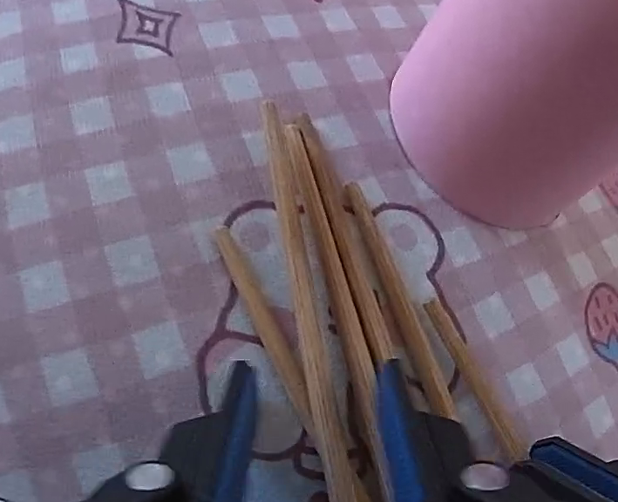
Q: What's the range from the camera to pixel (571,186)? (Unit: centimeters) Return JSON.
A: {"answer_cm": 15.1}
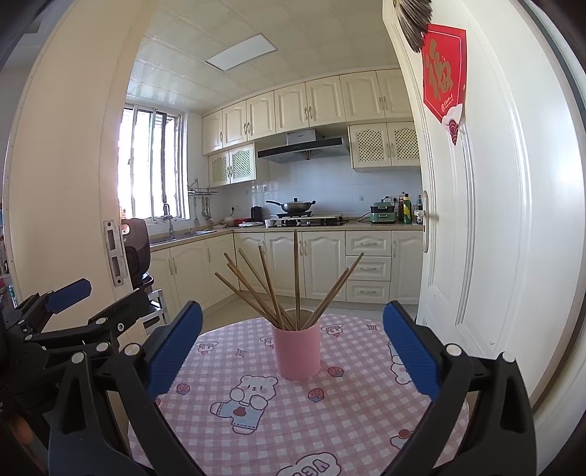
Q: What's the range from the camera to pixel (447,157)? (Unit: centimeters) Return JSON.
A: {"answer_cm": 53.0}
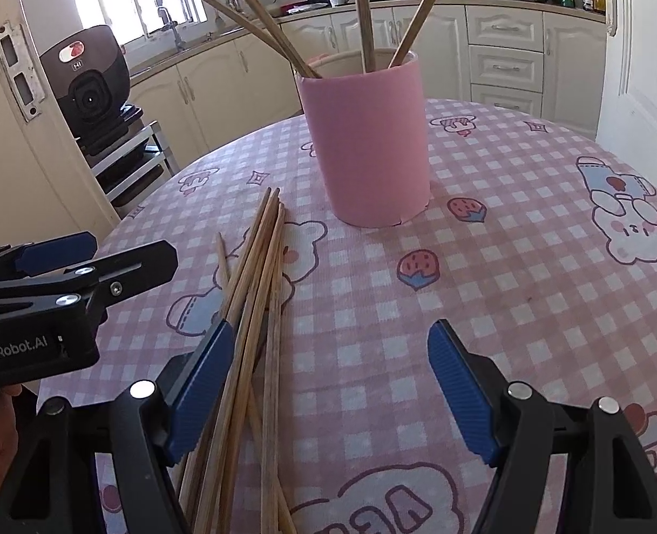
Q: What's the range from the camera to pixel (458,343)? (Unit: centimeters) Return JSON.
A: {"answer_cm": 10.0}
